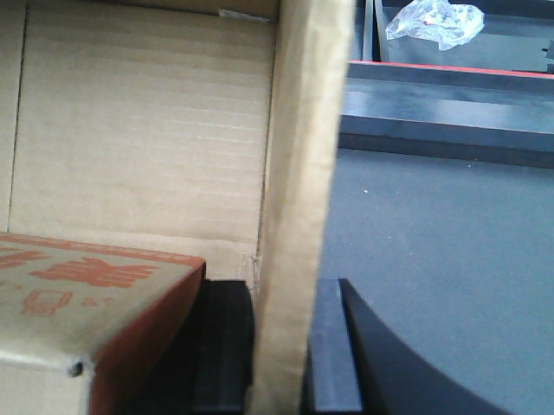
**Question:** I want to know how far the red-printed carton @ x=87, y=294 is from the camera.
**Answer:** 0.124 metres

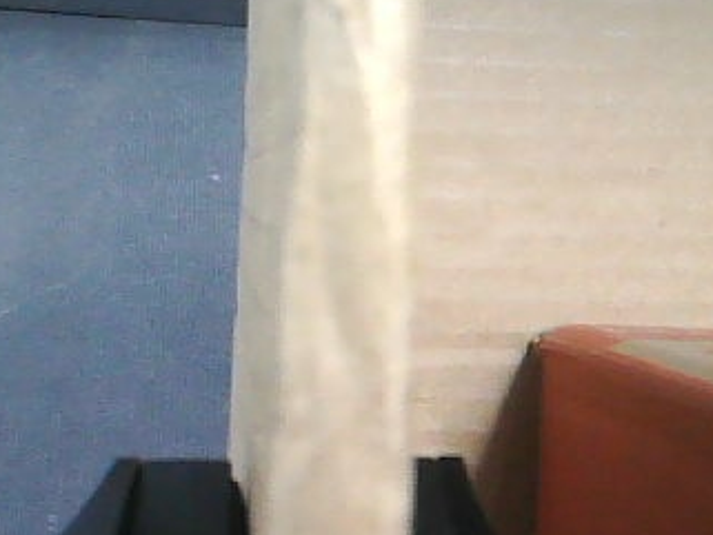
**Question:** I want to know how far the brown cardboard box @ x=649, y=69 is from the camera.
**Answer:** 0.260 metres

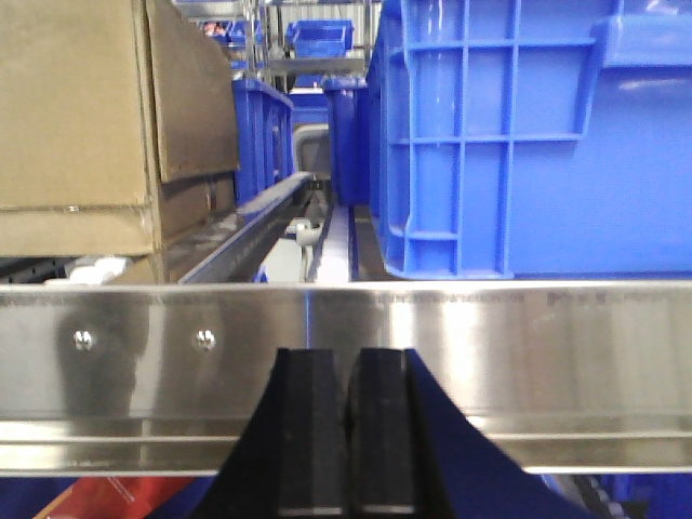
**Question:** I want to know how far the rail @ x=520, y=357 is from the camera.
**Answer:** 0.254 metres

